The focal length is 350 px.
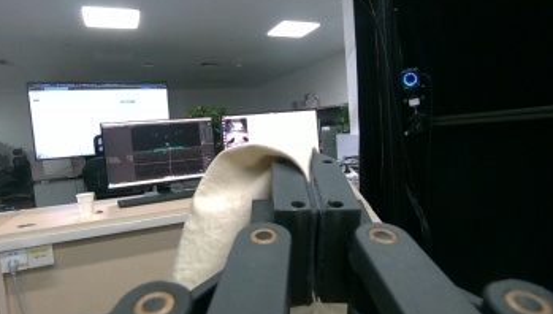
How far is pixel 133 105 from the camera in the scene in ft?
15.792

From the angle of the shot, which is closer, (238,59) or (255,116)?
(255,116)

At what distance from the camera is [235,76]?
673.9cm

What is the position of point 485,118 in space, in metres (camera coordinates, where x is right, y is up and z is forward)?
(0.768, 0.143, 1.262)

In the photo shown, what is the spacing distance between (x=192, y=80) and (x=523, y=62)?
6.121 m

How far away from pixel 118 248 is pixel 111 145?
2.068ft

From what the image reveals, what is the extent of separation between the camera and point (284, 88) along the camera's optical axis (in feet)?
24.018

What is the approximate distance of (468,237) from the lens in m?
1.367

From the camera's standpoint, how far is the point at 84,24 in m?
4.114

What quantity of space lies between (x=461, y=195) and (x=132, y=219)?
1366mm

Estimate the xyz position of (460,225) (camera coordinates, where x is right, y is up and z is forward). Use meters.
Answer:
(0.743, -0.279, 1.390)

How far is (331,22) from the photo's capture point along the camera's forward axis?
4776 millimetres

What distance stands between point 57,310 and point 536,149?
187.2cm

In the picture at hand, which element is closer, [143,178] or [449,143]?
[449,143]

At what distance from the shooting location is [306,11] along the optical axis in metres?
4.370

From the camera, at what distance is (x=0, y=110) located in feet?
17.134

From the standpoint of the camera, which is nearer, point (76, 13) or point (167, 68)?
point (76, 13)
